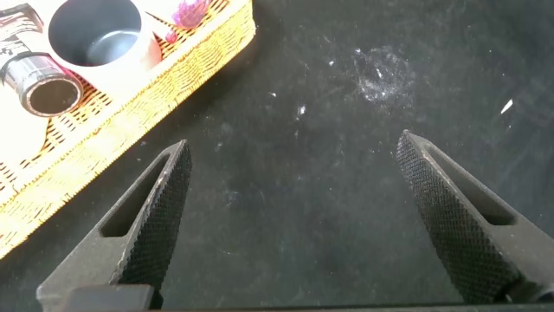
What's the range from the camera to the point at (x=495, y=296)?
Answer:
I'd say 7 centimetres.
What depth does the camera see the point at (x=28, y=33) at?
Answer:
25 centimetres or so.
Depth reading at the point at (x=374, y=235)?
Answer:
27 centimetres from the camera.
the camera and the point at (x=260, y=226) more than 70 centimetres apart?
Answer:
No
Depth to the point at (x=54, y=219), please.
Answer:
Its depth is about 27 centimetres.
Range to the point at (x=283, y=87)?
Answer:
Approximately 31 centimetres.
Need depth of the point at (x=360, y=121) from the camera.
Answer:
Looks like 30 centimetres.
